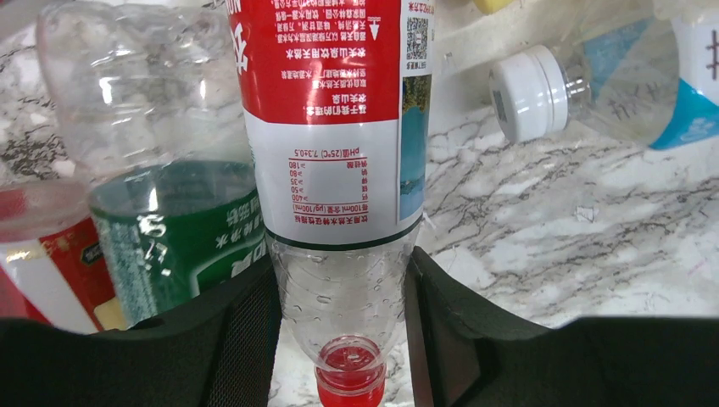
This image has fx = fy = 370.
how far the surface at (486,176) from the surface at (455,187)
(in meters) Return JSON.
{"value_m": 0.015}
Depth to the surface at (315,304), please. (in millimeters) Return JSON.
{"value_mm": 123}
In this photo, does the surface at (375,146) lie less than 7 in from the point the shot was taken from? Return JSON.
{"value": true}
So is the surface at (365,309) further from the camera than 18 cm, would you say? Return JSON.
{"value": false}
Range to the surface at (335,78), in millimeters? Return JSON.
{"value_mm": 89}
